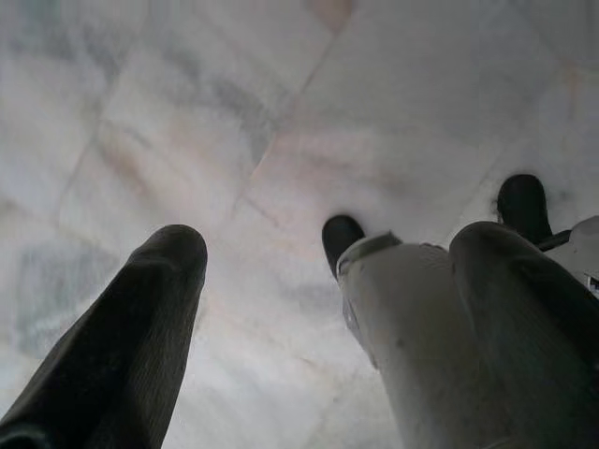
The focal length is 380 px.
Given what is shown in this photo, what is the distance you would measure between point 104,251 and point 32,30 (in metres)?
0.37

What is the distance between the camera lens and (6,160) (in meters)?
0.63

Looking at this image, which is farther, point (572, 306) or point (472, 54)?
point (472, 54)

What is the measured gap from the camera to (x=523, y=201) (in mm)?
557

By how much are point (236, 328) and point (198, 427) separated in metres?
0.19

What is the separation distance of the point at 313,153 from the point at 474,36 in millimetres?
298

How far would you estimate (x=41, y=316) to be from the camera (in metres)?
0.66

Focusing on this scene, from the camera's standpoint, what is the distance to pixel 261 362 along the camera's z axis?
63.6 cm

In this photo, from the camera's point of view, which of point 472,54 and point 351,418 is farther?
point 351,418

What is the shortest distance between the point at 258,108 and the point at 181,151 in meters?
0.14

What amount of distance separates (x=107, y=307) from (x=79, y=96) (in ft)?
2.22

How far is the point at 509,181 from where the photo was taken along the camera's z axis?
1.889ft

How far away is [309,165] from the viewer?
23.57 inches

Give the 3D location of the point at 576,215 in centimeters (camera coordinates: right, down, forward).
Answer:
(41.9, -1.6, 57.9)

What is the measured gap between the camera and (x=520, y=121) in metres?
0.57

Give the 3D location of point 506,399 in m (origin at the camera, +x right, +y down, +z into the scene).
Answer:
(0.045, 0.038, 0.084)

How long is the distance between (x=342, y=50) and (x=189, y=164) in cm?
29.7

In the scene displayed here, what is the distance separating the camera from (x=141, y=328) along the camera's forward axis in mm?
62

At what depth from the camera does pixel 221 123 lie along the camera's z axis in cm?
60.0

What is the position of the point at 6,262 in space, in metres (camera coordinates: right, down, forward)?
(-0.512, 0.063, 0.652)

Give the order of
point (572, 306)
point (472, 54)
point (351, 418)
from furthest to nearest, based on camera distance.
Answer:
point (351, 418)
point (472, 54)
point (572, 306)

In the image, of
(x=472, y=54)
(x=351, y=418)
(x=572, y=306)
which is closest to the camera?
(x=572, y=306)
